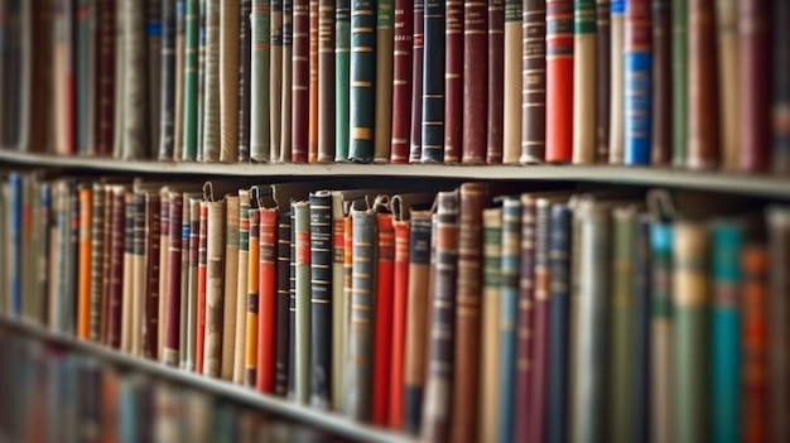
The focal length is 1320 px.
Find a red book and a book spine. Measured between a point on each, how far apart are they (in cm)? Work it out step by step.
Red book: at (384, 317), depth ≈ 135.3 cm
Book spine: at (319, 297), depth ≈ 139.6 cm
Gap in the image plane ≈ 7.1 cm
Depth gap = 139.6 - 135.3 = 4.3 cm
Total distance = sqrt(gap in the image plane^2 + depth gap^2) = sqrt(7.1^2 + 4.3^2) = 8.3 cm
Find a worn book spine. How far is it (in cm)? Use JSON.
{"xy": [415, 319], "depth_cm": 132.1}
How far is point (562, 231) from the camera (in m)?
1.218
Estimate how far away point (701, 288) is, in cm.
114.5
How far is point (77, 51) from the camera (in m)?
1.701
